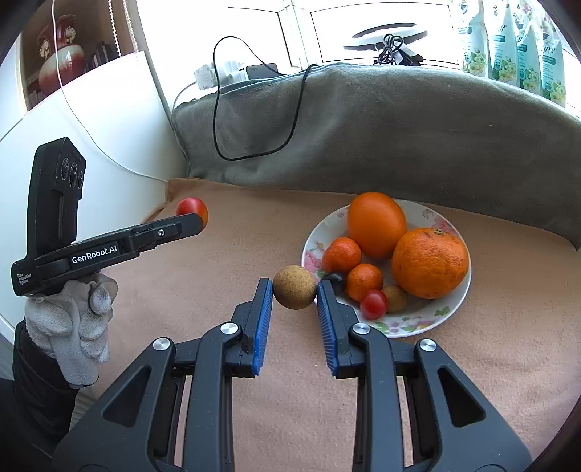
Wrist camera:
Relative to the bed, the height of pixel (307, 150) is 3.5 in.
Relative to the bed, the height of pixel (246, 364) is 5.1 in.
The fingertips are 3.5 in off the bed.
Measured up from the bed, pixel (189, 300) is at 0.0 in.
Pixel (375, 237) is 1.7 in above the bed.
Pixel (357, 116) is 5.2 in above the bed.
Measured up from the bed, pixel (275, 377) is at 0.0 in.
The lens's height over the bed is 7.8 in.
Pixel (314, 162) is 2.9 in above the bed.
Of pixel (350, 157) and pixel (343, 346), pixel (343, 346) is higher.
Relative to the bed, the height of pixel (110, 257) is 5.8 in.
